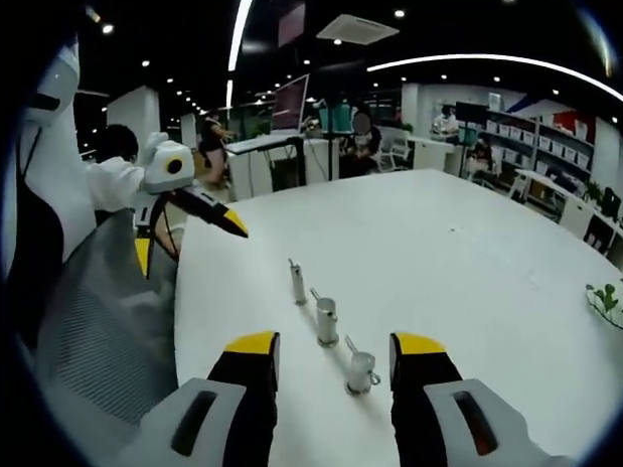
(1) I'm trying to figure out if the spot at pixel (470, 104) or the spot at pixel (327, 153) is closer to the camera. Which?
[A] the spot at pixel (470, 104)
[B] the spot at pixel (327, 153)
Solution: [B] the spot at pixel (327, 153)
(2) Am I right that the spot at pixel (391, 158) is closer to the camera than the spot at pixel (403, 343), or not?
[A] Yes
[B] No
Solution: [B] No
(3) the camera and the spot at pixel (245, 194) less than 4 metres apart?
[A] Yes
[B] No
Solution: [A] Yes
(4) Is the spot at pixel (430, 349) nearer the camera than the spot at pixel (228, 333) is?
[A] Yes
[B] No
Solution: [A] Yes
